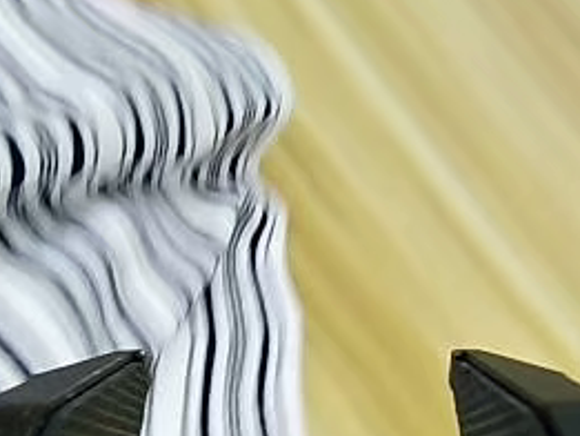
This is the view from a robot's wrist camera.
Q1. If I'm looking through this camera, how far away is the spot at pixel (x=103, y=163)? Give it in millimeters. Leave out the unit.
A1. 198

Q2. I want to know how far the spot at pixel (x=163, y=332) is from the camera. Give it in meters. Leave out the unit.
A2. 0.173

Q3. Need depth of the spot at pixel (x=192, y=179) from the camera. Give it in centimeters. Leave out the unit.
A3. 21.4

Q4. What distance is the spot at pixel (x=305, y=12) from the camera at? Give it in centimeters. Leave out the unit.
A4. 31.3

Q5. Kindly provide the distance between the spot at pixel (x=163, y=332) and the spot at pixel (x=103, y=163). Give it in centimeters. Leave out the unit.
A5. 5.5

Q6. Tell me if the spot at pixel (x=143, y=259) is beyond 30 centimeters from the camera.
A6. No.

